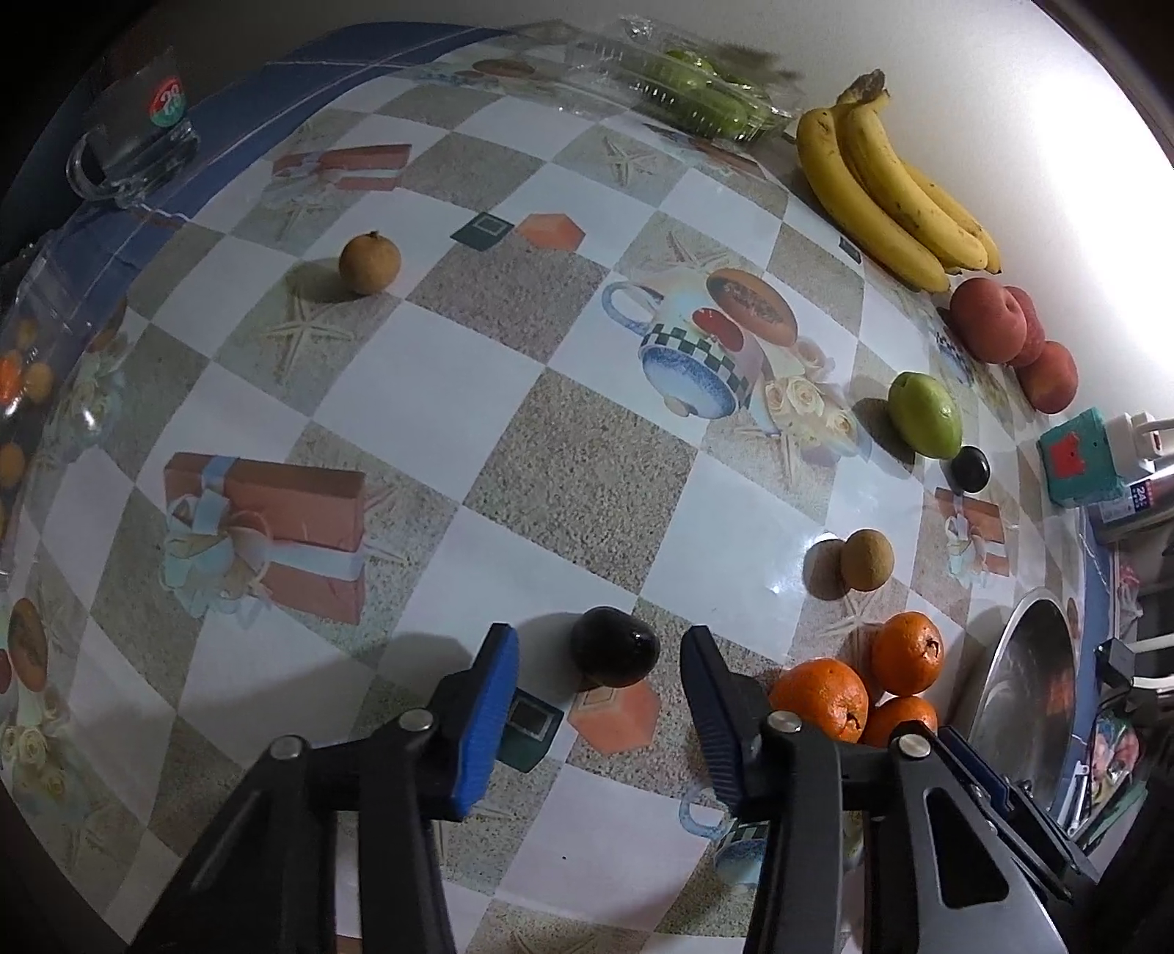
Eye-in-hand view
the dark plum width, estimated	1.1 in.
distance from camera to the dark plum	5.0 in.
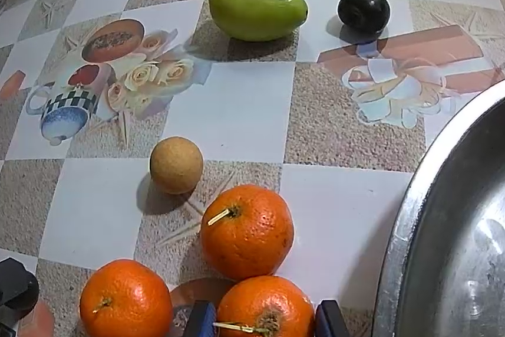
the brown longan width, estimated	1.0 in.
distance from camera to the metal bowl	4.6 in.
